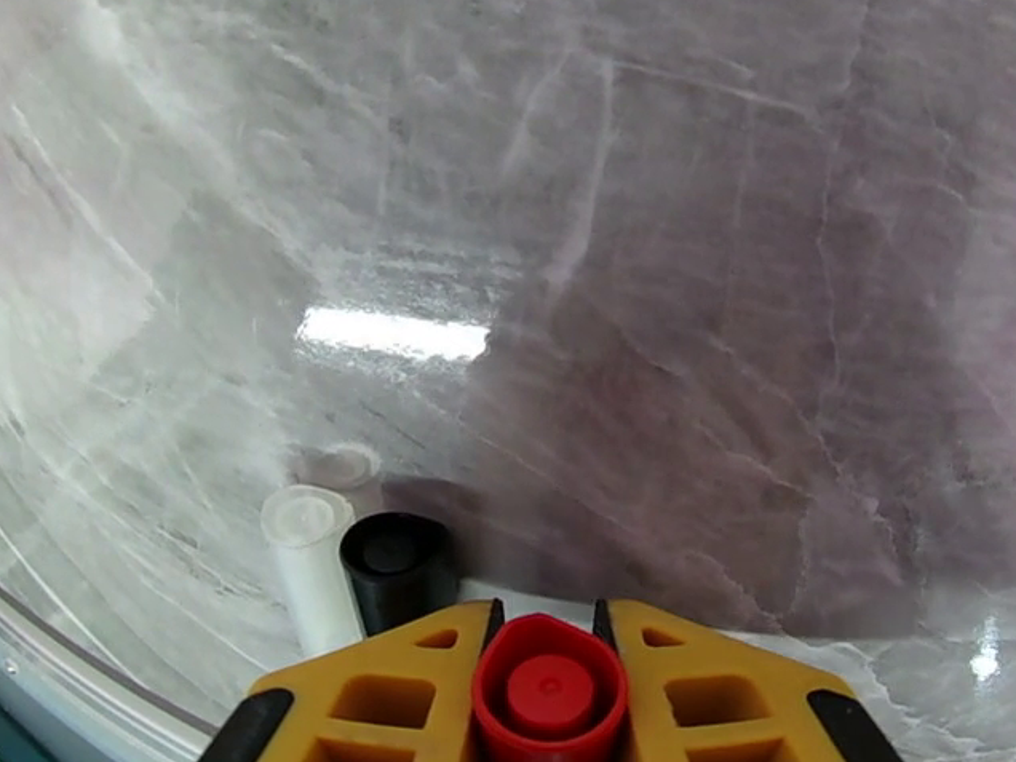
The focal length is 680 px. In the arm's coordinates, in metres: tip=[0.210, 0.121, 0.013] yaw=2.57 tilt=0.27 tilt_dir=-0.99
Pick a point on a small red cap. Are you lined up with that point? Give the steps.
Small red cap: pixel (551, 689)
Spot straight below the gripper: (571, 589)
Error right in the image ≈ 0.005 m, after correcting for the viewing angle (in raw pixels, the point is left of the landing spot)
Error up in the image ≈ 0.015 m, after correcting for the viewing angle (in raw pixels, the point is below the landing spot)
Image right, in the arm's axes = (cos(yaw), sin(yaw)) = (cos(2.57), sin(2.57)) = (-0.841, 0.541)
Image up, in the arm's axes = (-sin(yaw), cos(yaw)) = (-0.541, -0.841)
Move = error right × image right + error up × image up = 0.005 × (-0.841, 0.541) + 0.015 × (-0.541, -0.841) = (-0.012, -0.010) m
Target = tip + move = (0.210, 0.121) + (-0.012, -0.010) = (0.198, 0.111) m
Distance to move = √((-0.012)² + (-0.010)²) = 0.016 m
Lined up (within 0.02 m)? 0.016 < 0.02, so yes
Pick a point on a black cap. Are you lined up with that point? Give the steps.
Black cap: pixel (396, 553)
Spot straight below the gripper: (571, 589)
Error right in the image ≈ -0.023 m
Error up in the image ≈ 0.010 m
Image right, in the arm's axes = (cos(yaw), sin(yaw)) = (cos(2.57), sin(2.57)) = (-0.841, 0.541)
Image up, in the arm's axes = (-sin(yaw), cos(yaw)) = (-0.541, -0.841)
Move = error right × image right + error up × image up = -0.023 × (-0.841, 0.541) + 0.010 × (-0.541, -0.841) = (0.014, -0.021) m
Target = tip + move = (0.210, 0.121) + (0.014, -0.021) = (0.224, 0.100) m
Distance to move = √(0.014² + (-0.021)²) = 0.025 m
Lined up (within 0.02 m)? 0.025 ≥ 0.02, so no
